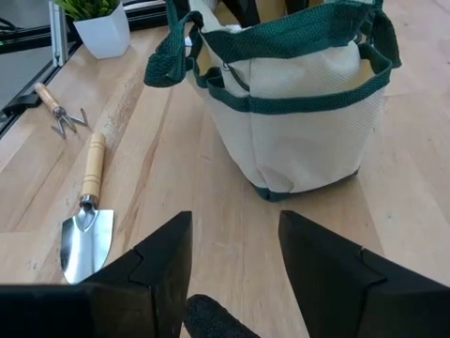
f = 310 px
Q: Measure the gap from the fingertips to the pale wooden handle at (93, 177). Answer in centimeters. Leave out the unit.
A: 21.6
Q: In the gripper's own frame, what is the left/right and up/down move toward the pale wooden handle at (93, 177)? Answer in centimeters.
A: 11.8 to the left, 5.1 down
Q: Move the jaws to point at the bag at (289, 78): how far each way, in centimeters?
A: 3.0 to the right, 4.6 up
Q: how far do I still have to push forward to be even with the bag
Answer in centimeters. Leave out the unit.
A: 6.1
